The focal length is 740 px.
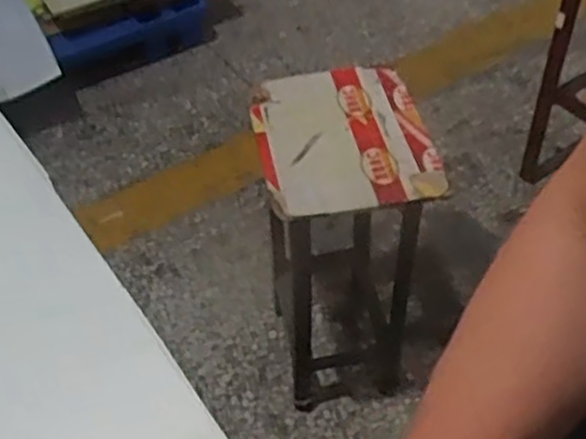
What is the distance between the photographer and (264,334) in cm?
144.6

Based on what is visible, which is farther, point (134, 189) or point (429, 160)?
point (134, 189)

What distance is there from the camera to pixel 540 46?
1979mm

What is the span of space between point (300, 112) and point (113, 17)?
104.8cm

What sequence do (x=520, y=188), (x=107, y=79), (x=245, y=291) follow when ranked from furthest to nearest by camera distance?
(x=107, y=79), (x=520, y=188), (x=245, y=291)

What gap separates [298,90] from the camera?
3.497ft

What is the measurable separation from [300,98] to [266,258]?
570mm

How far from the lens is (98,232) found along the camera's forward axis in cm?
164.9

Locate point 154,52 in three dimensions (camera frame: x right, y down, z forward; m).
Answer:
(-0.370, -0.446, 1.958)

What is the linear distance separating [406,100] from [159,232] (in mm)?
715

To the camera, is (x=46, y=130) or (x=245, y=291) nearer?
(x=245, y=291)

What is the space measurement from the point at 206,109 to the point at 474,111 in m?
0.66

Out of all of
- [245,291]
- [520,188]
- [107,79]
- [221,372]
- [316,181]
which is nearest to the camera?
[316,181]

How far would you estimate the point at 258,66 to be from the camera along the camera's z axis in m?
1.97

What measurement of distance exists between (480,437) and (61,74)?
5.240 ft

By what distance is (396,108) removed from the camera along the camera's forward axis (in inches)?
41.38

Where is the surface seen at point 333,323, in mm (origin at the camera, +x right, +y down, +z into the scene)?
(78, 203, 1442)

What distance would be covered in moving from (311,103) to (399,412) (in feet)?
1.94

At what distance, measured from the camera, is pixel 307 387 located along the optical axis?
4.269 feet

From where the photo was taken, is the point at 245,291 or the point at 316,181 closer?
the point at 316,181

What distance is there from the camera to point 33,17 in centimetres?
183.7

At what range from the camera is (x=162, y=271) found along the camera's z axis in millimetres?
1530

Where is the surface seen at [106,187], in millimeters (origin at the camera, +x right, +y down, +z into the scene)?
(-436, -75, 1704)
